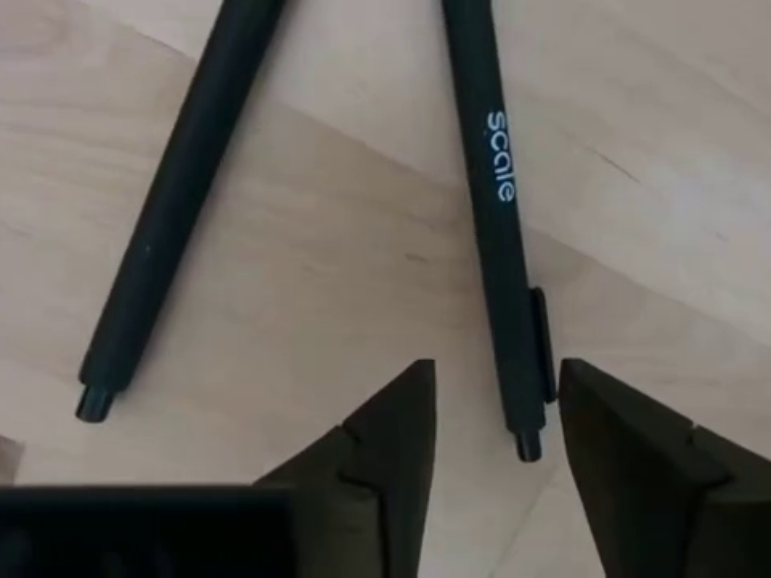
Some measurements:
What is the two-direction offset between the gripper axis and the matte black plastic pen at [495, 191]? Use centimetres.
Right 0.1 centimetres, up 3.5 centimetres.
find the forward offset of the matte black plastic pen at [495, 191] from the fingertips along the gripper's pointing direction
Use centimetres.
Roughly 2.2 centimetres.
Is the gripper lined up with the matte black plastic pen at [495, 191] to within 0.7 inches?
No.
